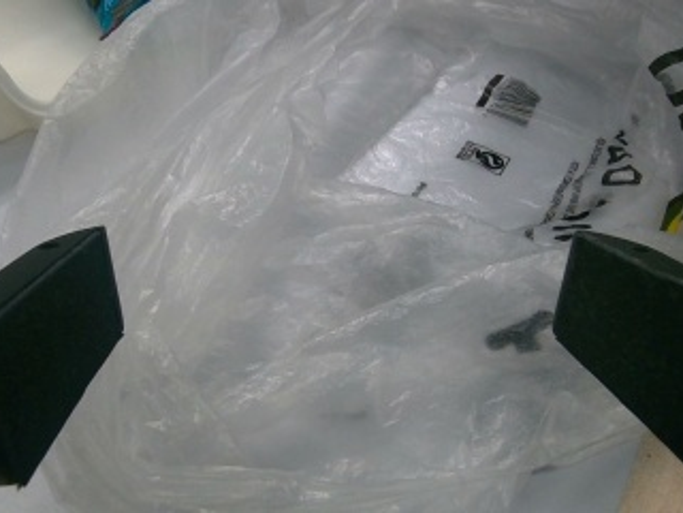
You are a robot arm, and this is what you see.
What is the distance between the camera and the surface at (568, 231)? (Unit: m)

0.190 m.

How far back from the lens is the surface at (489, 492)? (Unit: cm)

12.9 cm.

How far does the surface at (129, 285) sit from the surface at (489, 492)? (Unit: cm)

12.4 cm.

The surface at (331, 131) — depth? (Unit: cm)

22.6 cm.

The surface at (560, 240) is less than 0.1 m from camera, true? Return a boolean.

False

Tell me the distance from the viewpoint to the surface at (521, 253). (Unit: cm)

14.5 cm.

